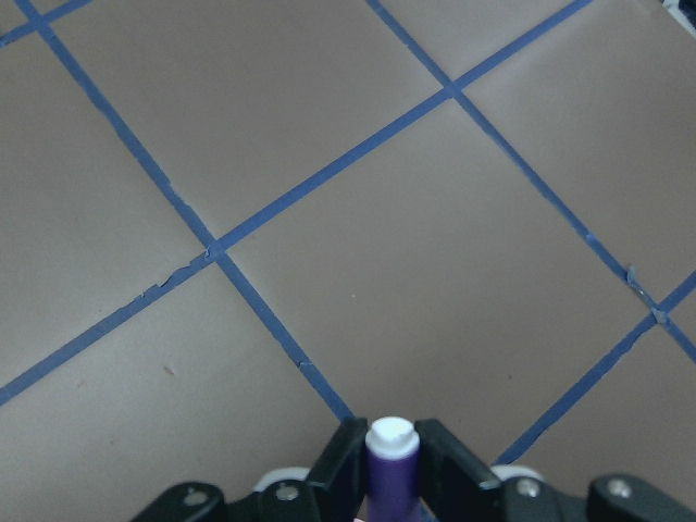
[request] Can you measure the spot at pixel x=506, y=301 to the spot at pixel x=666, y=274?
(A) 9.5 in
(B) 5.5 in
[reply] (B)
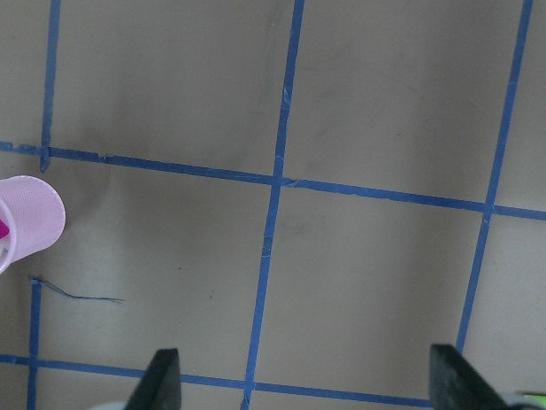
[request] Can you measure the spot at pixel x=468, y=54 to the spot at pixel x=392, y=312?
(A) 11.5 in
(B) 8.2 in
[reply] (A)
